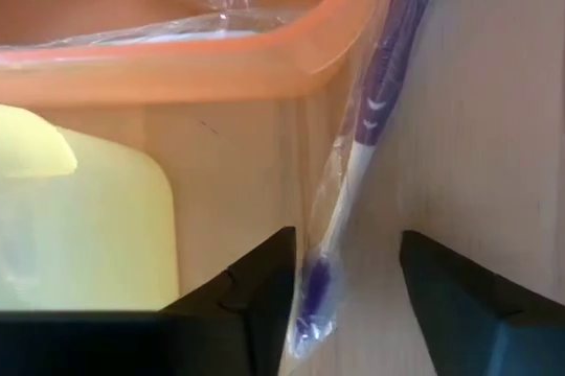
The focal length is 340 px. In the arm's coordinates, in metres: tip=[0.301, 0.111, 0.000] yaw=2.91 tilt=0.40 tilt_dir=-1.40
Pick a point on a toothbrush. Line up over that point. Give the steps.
Toothbrush: pixel (346, 198)
Going straight down, the gripper lands at: (352, 249)
Error right in the picture ≈ -0.001 m
Error up in the picture ≈ 0.016 m
Picture right, in the arm's axes = (cos(yaw), sin(yaw)) = (cos(2.91), sin(2.91)) = (-0.973, 0.230)
Picture up, in the arm's axes = (-sin(yaw), cos(yaw)) = (-0.230, -0.973)
Move = error right × picture right + error up × picture up = -0.001 × (-0.973, 0.230) + 0.016 × (-0.230, -0.973) = (-0.003, -0.016) m
New position = tip + move = (0.301, 0.111) + (-0.003, -0.016) = (0.298, 0.095) m
Distance to move = √((-0.003)² + (-0.016)²) = 0.016 m
Lined up to begin with (within 0.02 m)? 0.016 < 0.02, so yes
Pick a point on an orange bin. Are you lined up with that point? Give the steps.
Orange bin: pixel (194, 73)
Going straight down, the gripper lands at: (352, 249)
Error right in the picture ≈ -0.043 m
Error up in the picture ≈ 0.052 m
Picture right, in the arm's axes = (cos(yaw), sin(yaw)) = (cos(2.91), sin(2.91)) = (-0.973, 0.230)
Picture up, in the arm's axes = (-sin(yaw), cos(yaw)) = (-0.230, -0.973)
Move = error right × picture right + error up × picture up = -0.043 × (-0.973, 0.230) + 0.052 × (-0.230, -0.973) = (0.030, -0.060) m
New position = tip + move = (0.301, 0.111) + (0.030, -0.060) = (0.331, 0.051) m
Distance to move = √(0.030² + (-0.060)²) = 0.067 m
Lined up (within 0.02 m)? 0.067 ≥ 0.02, so no
